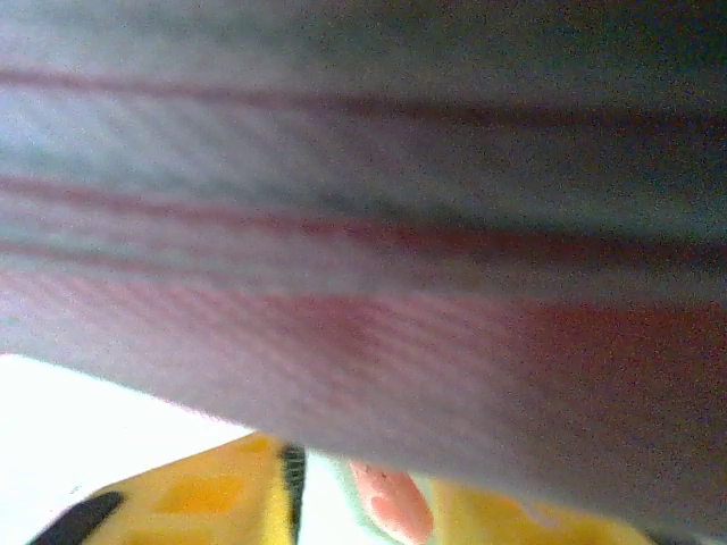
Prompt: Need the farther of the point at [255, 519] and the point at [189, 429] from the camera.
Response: The point at [189, 429]

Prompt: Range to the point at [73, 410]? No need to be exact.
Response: 5 in

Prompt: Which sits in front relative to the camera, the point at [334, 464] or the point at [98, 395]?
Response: The point at [334, 464]

